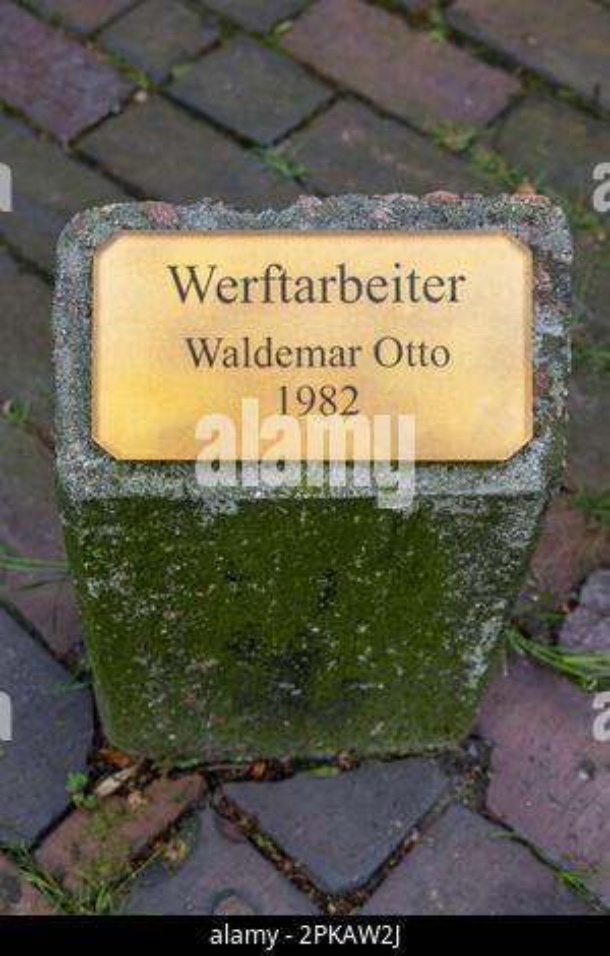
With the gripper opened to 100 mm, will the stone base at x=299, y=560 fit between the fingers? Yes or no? No
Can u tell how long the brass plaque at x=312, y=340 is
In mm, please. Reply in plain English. Measured end to end, the brass plaque at x=312, y=340 is approximately 191 mm.
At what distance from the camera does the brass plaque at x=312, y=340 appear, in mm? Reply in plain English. The camera depth at the brass plaque at x=312, y=340 is 792 mm.
